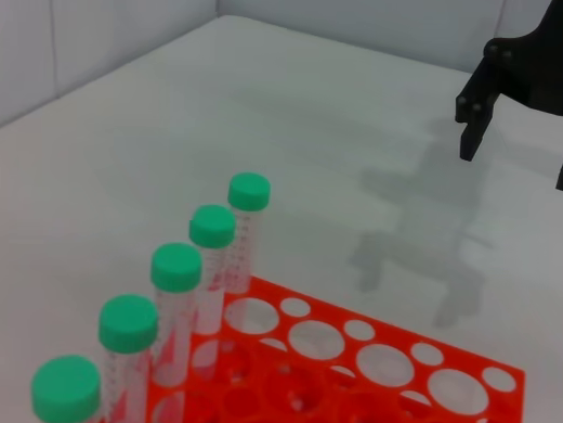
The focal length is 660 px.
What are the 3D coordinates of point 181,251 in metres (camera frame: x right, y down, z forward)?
(-0.042, 0.016, 0.274)

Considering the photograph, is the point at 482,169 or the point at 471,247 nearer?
the point at 471,247

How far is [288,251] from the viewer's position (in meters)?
0.490

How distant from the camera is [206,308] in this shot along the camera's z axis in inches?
12.56

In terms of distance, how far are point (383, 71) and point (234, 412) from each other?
2.064 ft

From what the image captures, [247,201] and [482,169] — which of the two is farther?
[482,169]

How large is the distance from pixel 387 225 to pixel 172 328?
292mm

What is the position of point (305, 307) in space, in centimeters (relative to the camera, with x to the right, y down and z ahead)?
(1.4, 5.6, 38.2)

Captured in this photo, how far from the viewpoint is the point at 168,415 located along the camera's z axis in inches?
11.77

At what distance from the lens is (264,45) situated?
33.99 inches

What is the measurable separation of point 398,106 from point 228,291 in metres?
0.460

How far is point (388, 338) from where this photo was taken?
34.6cm

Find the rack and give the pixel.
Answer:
(479, 412)

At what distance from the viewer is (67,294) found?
41.8 centimetres

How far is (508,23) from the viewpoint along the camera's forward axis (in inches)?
33.27

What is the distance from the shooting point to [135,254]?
1.515 feet

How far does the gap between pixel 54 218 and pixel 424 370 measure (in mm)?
291
